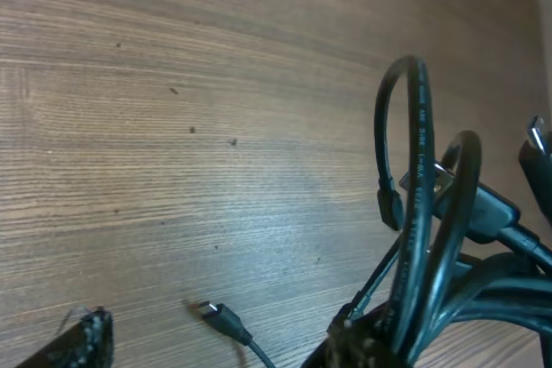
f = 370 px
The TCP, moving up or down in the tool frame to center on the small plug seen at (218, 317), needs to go 13 centimetres down.
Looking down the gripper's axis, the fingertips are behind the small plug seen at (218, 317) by 14 centimetres.
